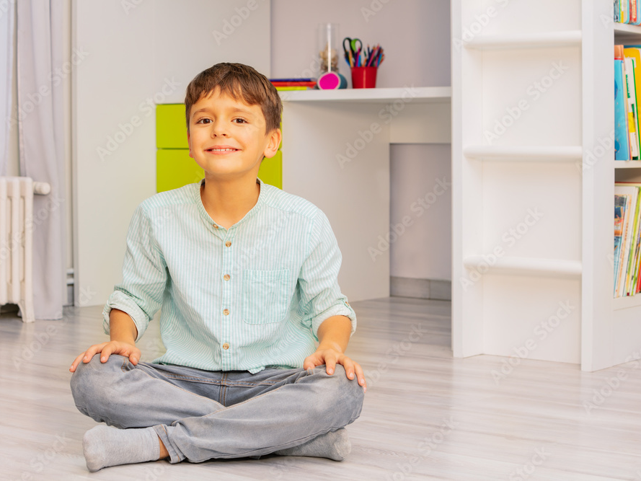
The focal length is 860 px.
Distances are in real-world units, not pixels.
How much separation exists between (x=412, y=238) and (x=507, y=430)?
1.84 metres

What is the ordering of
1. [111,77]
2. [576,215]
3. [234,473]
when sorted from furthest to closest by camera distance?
[111,77] > [576,215] > [234,473]

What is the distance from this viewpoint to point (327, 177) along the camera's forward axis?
3.06 meters

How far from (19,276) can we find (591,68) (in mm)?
1812

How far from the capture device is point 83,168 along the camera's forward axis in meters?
2.98

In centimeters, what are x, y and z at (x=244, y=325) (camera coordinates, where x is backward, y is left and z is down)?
(-135, 12, 13)

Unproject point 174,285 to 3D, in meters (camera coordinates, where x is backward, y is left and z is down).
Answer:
(-1.38, 0.23, 0.07)

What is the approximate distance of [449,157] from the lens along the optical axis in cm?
313

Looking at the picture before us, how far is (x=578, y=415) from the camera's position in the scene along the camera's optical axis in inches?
62.7

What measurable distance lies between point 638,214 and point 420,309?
1.04m

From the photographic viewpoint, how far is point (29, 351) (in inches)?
87.4

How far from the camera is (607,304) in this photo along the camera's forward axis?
2025mm

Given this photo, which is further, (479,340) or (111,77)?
(111,77)

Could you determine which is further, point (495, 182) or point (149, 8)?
point (149, 8)

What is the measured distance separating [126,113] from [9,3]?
543 mm

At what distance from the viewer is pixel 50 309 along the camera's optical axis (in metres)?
2.77

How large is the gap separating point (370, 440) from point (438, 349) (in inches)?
34.3

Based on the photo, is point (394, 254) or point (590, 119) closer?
point (590, 119)

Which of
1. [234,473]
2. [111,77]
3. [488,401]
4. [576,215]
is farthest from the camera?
[111,77]

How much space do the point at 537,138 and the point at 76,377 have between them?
1310 millimetres

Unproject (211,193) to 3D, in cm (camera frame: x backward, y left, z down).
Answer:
(-138, 17, -7)

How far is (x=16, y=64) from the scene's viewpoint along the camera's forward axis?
2.79 m

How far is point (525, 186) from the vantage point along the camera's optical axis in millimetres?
2128
